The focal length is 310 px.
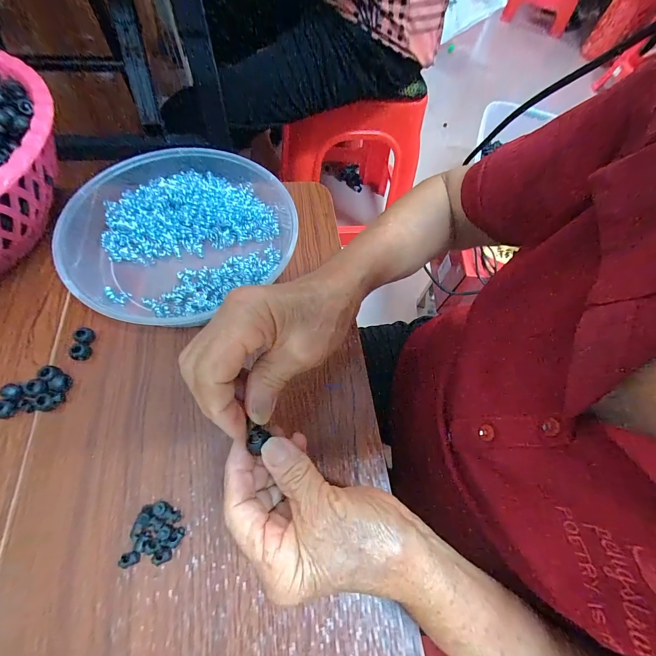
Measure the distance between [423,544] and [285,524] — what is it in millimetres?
77

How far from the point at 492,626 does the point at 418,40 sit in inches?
31.33

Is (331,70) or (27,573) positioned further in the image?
(331,70)

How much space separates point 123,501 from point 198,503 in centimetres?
5.6

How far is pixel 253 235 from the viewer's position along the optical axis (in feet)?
1.175

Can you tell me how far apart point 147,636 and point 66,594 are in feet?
0.209

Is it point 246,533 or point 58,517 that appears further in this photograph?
point 58,517

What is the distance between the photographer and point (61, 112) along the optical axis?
465 millimetres

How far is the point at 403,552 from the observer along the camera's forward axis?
16.2 cm

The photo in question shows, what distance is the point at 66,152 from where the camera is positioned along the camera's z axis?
18.64 inches

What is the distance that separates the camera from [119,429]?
26.7cm

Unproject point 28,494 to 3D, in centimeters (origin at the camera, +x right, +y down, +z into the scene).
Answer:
(-22.9, 12.8, 23.8)

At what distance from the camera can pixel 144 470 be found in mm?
255

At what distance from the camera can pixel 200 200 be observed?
34.3 cm

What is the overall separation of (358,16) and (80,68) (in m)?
0.435

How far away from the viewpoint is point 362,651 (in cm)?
21.1

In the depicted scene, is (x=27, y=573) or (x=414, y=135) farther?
(x=414, y=135)

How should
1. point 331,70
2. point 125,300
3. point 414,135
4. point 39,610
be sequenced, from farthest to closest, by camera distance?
point 414,135
point 331,70
point 125,300
point 39,610

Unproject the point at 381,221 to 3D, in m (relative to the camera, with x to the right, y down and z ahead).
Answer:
(0.045, -0.089, 0.261)

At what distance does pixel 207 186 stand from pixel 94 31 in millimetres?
297

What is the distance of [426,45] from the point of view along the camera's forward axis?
1.927 feet

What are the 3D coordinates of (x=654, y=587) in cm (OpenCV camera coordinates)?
(15.6, 12.5, 14.9)

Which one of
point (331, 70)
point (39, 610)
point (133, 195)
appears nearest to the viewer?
point (39, 610)
